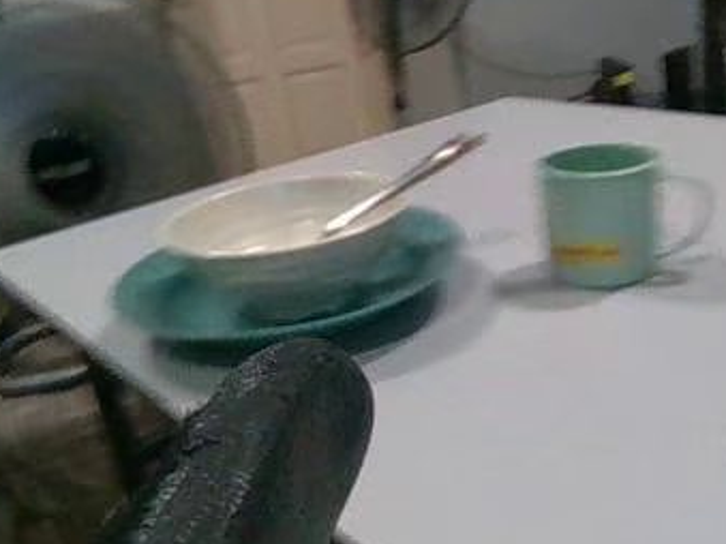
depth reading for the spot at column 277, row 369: 8.8cm
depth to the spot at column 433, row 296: 54.1cm
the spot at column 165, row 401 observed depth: 47.4cm
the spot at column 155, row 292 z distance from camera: 55.9cm
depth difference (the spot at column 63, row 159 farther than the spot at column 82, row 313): 43.9cm
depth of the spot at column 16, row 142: 104.7cm
